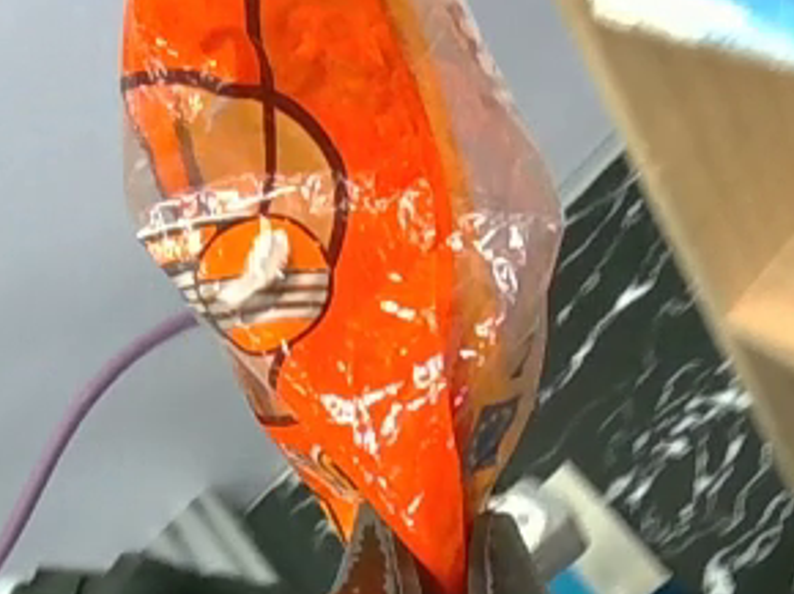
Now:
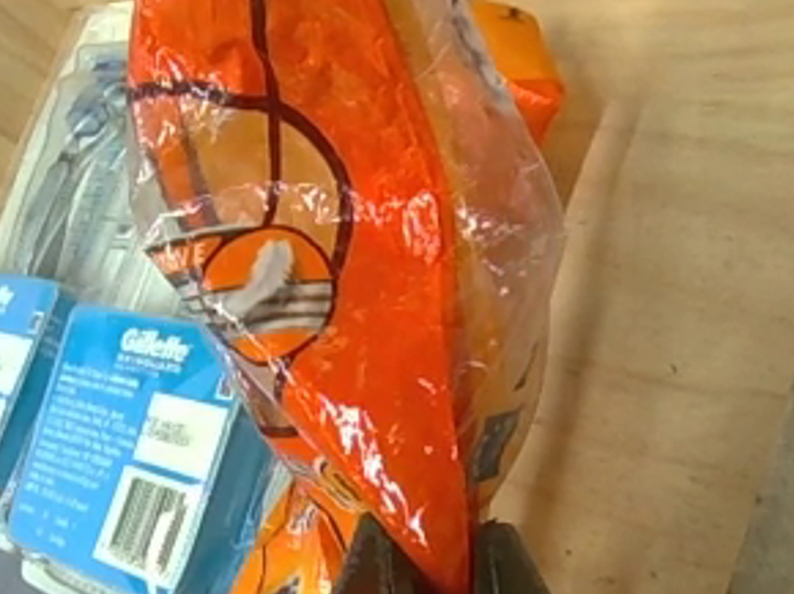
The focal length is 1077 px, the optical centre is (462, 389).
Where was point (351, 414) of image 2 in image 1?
moved
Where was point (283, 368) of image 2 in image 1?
moved
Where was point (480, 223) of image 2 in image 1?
moved
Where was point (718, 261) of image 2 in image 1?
out of view
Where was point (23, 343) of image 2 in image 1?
out of view
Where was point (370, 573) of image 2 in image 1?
on the gripper
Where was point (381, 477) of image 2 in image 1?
moved
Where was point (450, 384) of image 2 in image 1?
moved
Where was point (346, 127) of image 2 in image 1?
moved
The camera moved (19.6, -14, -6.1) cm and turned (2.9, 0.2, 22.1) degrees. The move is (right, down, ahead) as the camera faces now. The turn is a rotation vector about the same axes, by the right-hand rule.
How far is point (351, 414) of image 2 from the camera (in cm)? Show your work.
Match in image 1: it moved, so can't triangulate
Estimated depth ≈ 12.2 cm
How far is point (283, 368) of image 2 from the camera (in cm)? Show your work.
Match in image 1: it moved, so can't triangulate
Estimated depth ≈ 12.4 cm
